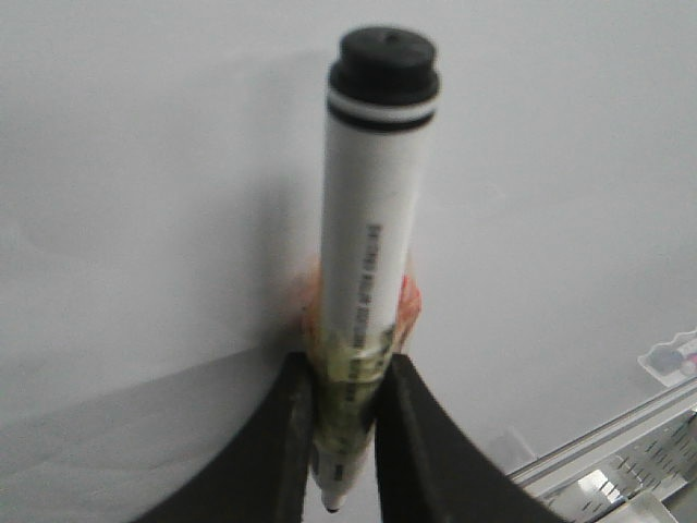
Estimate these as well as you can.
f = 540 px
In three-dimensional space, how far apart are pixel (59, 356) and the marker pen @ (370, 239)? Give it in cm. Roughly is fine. 6
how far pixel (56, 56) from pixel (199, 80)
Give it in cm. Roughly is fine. 2
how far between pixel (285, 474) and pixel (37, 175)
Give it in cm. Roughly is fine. 5
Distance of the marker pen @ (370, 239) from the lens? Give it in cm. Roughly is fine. 8
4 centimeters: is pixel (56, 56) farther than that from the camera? yes
